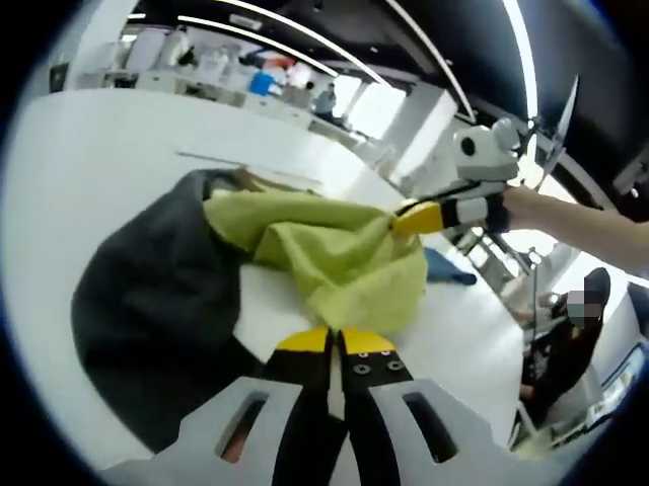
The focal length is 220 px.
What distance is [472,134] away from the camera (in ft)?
0.613

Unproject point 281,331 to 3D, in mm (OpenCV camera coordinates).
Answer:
(-36, 64, 136)

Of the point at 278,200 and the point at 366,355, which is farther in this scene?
the point at 278,200

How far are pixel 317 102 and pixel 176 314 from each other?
4.072 metres

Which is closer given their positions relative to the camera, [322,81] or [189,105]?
[189,105]

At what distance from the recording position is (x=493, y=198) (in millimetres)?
177

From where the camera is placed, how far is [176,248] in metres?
0.114

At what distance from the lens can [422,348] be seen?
0.628 ft

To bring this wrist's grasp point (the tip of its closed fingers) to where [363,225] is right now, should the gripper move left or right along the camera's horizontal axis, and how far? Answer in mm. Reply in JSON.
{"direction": "right", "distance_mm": 30}

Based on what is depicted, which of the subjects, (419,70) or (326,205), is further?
(419,70)

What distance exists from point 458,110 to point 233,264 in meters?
5.226

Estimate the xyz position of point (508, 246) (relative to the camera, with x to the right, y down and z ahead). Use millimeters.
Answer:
(680, 30, 630)

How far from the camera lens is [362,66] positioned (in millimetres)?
3893

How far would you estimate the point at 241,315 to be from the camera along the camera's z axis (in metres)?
0.130

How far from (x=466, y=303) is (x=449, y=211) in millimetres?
261

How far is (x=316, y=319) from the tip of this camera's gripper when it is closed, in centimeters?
3.9

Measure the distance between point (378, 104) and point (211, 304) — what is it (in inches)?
222.74

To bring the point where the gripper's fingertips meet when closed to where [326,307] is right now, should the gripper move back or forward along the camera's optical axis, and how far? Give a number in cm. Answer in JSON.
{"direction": "forward", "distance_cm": 2.2}

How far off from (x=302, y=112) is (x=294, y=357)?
2.421 m

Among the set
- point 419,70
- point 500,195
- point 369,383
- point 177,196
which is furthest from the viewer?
point 419,70

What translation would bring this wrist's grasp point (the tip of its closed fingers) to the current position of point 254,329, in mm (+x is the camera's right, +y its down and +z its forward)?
(-50, 10, 2)

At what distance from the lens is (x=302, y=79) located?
192.11 inches

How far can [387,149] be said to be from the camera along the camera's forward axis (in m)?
2.317

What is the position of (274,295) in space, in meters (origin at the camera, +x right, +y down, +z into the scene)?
(-0.046, 0.044, 0.160)

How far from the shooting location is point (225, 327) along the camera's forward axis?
110 mm

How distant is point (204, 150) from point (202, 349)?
320mm

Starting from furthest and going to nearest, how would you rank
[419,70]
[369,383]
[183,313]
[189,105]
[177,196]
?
[419,70] → [189,105] → [177,196] → [183,313] → [369,383]
